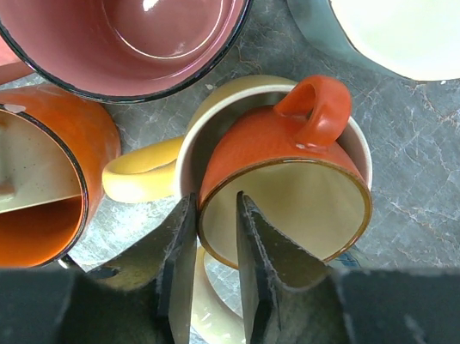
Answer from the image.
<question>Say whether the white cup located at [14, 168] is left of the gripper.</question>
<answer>Yes.</answer>
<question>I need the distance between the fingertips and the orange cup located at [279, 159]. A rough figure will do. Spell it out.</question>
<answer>Forty-one millimetres.</answer>
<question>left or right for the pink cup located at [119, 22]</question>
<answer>Left.</answer>
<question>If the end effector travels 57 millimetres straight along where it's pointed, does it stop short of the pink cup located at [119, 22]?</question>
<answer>Yes.</answer>
